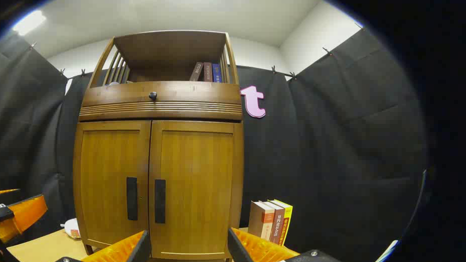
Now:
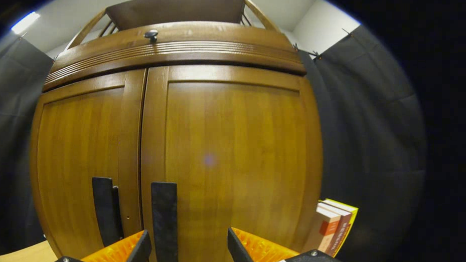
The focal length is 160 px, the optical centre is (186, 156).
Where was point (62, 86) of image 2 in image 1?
[97, 121]
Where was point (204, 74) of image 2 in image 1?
[182, 126]
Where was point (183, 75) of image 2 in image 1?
[171, 126]
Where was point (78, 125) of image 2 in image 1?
[113, 149]
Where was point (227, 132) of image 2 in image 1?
[189, 157]
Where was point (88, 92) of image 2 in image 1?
[117, 130]
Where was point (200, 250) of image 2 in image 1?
[176, 216]
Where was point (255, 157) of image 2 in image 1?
[203, 170]
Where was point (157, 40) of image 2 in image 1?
[156, 99]
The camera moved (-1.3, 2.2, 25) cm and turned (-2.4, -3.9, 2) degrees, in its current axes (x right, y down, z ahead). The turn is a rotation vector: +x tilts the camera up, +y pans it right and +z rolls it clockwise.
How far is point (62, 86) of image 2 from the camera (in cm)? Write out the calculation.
In image 1: (97, 121)
Lens distortion: too large to triangulate
Estimated depth ≈ 22.7 cm
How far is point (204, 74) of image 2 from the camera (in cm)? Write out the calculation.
In image 1: (182, 126)
Lens distortion: too large to triangulate
Estimated depth ≈ 21.3 cm
